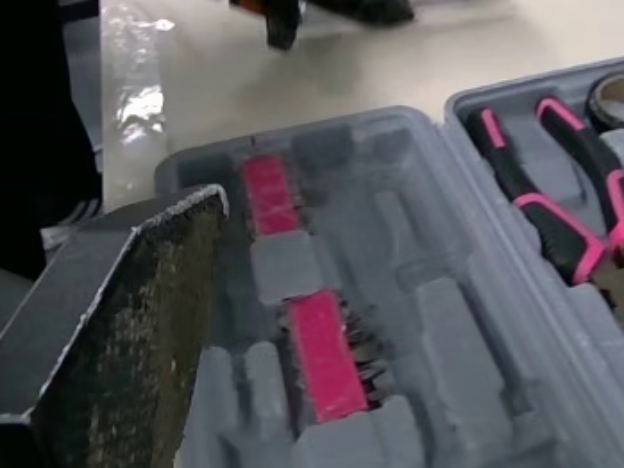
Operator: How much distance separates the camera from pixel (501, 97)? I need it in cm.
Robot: 31.5 cm
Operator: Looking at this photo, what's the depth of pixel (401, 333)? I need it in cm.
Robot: 24.8 cm
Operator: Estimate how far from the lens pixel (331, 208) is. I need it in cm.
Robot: 28.9 cm
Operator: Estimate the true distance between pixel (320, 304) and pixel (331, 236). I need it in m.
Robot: 0.040 m
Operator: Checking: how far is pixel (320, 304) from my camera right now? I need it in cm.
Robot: 24.7 cm
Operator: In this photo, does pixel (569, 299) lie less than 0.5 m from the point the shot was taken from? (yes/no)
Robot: Yes
